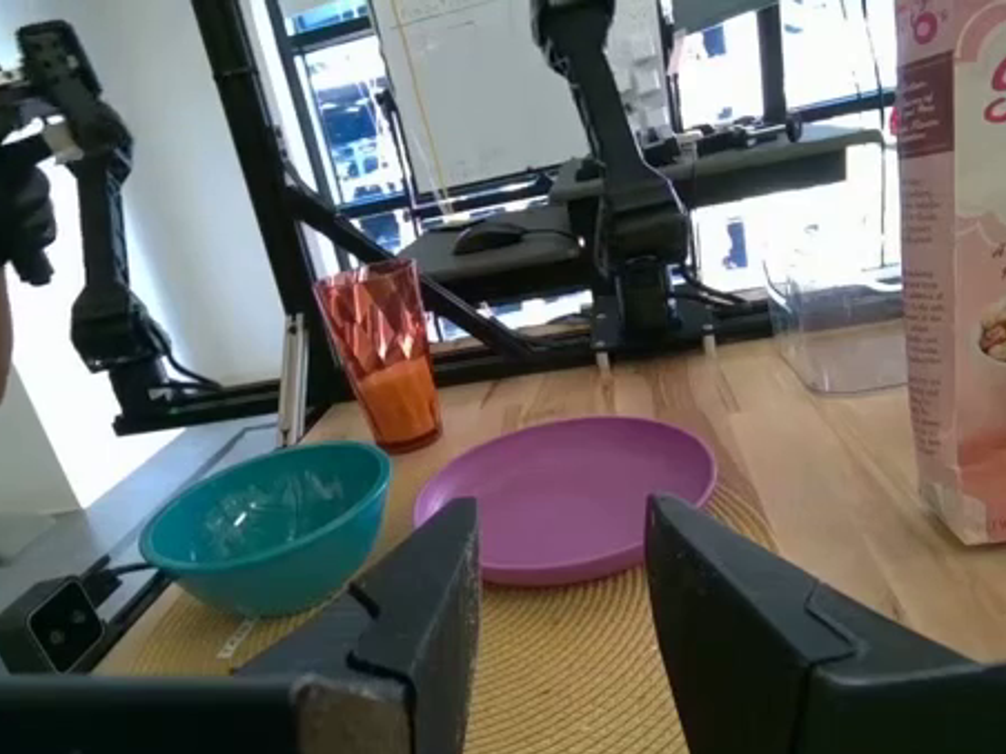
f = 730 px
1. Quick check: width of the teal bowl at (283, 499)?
around 12.2 centimeters
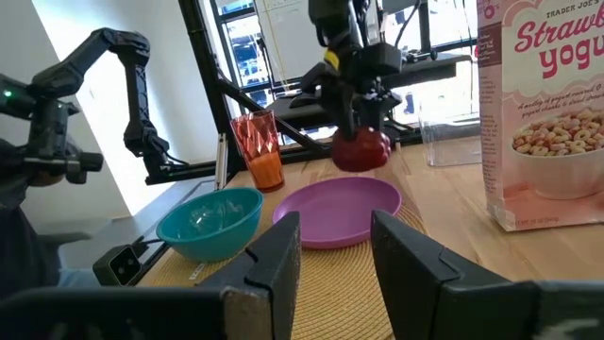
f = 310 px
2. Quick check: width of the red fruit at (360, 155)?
around 8.3 centimeters
